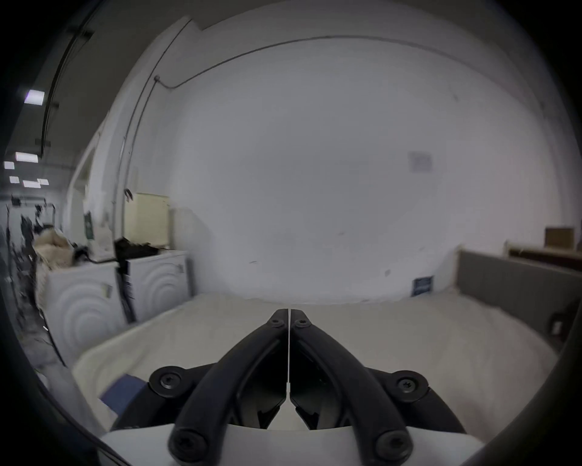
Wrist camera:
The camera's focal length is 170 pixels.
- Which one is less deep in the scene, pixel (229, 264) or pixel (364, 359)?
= pixel (364, 359)
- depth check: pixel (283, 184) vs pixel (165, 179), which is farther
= pixel (165, 179)
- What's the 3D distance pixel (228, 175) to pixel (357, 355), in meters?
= 1.44
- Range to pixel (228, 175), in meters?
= 1.30
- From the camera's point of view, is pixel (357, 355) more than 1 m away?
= no
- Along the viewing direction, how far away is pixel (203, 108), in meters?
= 1.34
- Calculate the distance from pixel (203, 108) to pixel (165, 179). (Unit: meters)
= 0.86
